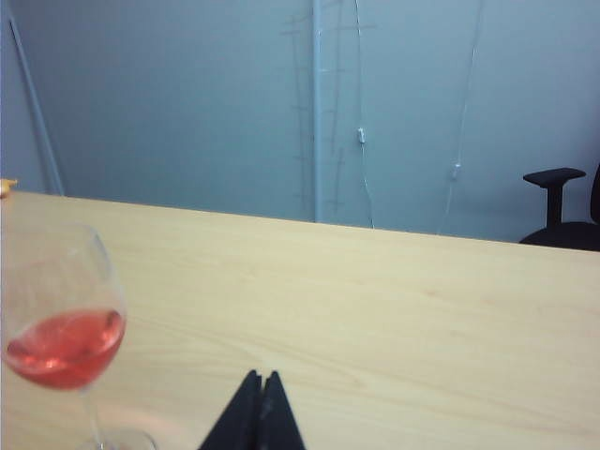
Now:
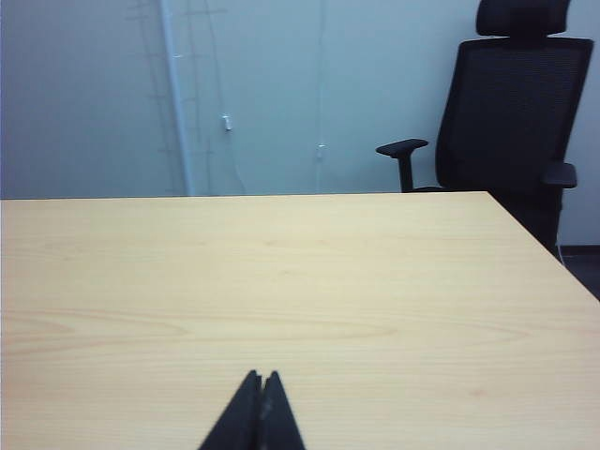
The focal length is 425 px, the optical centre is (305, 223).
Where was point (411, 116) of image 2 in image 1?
[566, 141]
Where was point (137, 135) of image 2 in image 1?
[276, 142]
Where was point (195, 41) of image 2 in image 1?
[342, 56]
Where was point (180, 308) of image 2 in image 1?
[352, 355]
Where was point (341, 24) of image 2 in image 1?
[497, 41]
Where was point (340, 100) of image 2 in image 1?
[485, 120]
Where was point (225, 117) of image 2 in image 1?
[360, 130]
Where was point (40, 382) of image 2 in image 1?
hidden
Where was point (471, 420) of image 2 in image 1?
out of view
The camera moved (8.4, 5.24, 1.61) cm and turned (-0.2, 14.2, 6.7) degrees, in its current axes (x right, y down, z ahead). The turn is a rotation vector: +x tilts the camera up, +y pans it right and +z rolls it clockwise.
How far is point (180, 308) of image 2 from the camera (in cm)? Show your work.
Same point in image 1: (352, 355)
Lens distortion: small
Without the rotation = (352, 355) rotated by (0.2, -14.2, -6.7) degrees = (261, 353)
Disparity in x = 261 - 180 = 81 px
Pixels from centre = 261 - 305 = -44 px
Depth = (focal length × move right - pixels from centre × move ahead) / disparity = (425 × 8.4 - (-44) × 1.61) / 81 = (3570 - (-70.84)) / 81 = 3640.84 / 81 = 44.9 cm
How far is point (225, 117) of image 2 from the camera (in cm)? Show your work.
Same point in image 1: (360, 130)
Lens distortion: small
Without the rotation = (360, 130) rotated by (0.2, -14.2, -6.7) degrees = (243, 129)
Disparity in x = 243 - 225 = 18 px
Pixels from centre = 243 - 305 = -62 px
Depth = (focal length × move right - pixels from centre × move ahead) / disparity = (425 × 8.4 - (-62) × 1.61) / 18 = (3570 - (-99.82)) / 18 = 3669.82 / 18 = 203.9 cm
